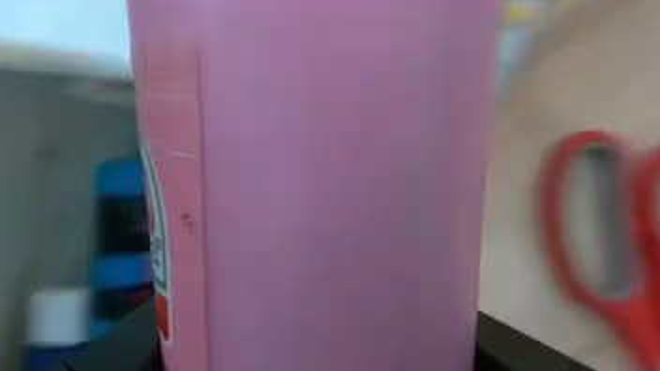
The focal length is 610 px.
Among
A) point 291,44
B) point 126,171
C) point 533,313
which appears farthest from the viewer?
point 533,313

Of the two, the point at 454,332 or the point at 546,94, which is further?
the point at 546,94

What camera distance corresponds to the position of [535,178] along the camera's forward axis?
10.31 inches

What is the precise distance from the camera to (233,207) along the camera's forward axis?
63mm

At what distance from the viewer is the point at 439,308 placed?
0.070m

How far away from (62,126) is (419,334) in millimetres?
196

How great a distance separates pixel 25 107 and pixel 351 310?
7.34 inches

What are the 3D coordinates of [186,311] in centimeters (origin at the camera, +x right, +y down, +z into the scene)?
(-1.7, 1.5, 6.9)

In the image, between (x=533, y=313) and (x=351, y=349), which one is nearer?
(x=351, y=349)

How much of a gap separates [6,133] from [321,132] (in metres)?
0.188

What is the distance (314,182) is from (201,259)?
0.015m

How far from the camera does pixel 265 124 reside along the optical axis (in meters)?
0.061

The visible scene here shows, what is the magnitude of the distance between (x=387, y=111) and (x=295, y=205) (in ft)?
0.043

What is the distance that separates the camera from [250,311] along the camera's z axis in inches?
2.55

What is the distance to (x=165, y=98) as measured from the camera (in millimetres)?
66

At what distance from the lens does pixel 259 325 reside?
0.065 meters

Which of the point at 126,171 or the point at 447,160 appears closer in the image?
the point at 447,160

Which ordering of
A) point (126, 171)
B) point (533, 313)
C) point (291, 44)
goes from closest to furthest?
point (291, 44) < point (126, 171) < point (533, 313)

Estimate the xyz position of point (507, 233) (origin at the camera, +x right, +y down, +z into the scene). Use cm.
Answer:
(7.2, 2.0, 26.1)

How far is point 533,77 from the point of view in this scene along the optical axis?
265mm

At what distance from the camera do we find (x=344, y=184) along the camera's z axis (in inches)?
2.46

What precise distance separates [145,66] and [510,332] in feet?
0.203

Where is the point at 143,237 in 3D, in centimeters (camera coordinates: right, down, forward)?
(-7.1, 2.0, 22.5)
